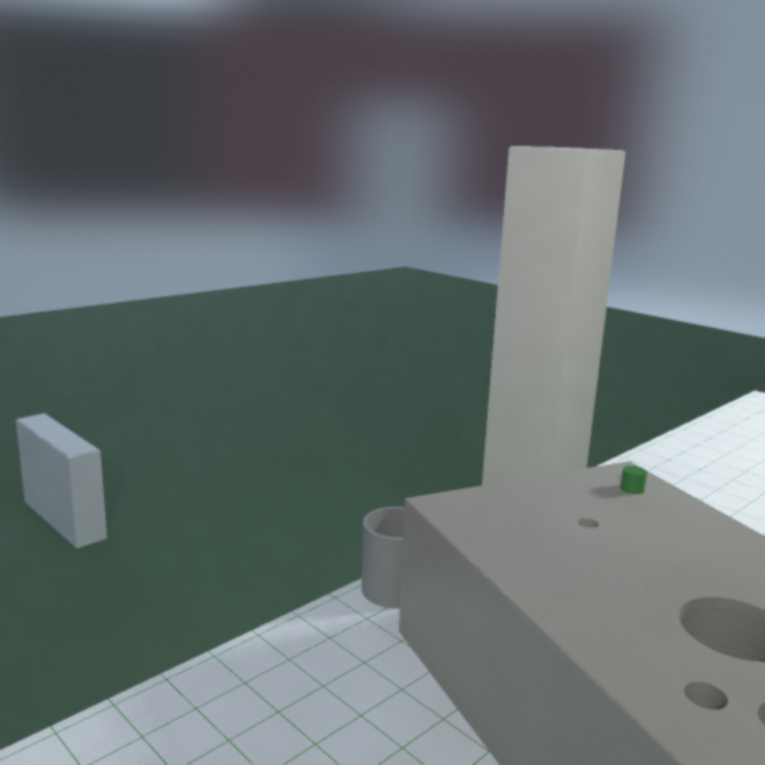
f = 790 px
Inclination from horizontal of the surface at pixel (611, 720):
90 degrees
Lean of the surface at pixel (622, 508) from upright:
90 degrees
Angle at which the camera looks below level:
18 degrees
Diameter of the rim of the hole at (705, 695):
13 mm
